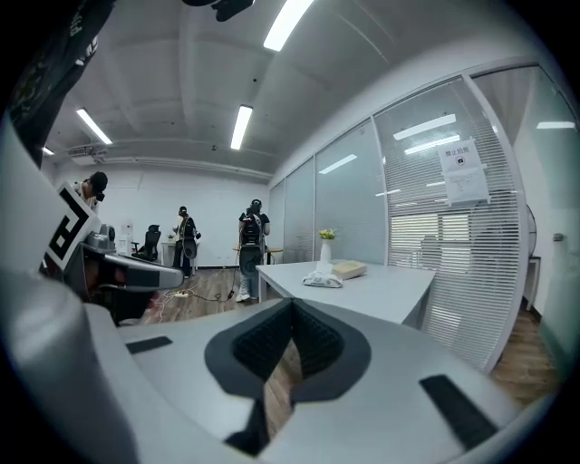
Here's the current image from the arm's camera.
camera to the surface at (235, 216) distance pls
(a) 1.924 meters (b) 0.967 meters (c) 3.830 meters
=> c
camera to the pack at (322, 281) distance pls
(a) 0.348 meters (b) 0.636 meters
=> b
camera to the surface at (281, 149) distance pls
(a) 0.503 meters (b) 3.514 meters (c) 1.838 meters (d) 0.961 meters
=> b
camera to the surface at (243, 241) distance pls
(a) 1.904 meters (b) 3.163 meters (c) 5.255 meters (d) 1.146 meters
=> a
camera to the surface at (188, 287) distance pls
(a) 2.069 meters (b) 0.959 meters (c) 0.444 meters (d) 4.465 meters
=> a
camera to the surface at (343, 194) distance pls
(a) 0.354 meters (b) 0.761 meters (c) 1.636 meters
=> c
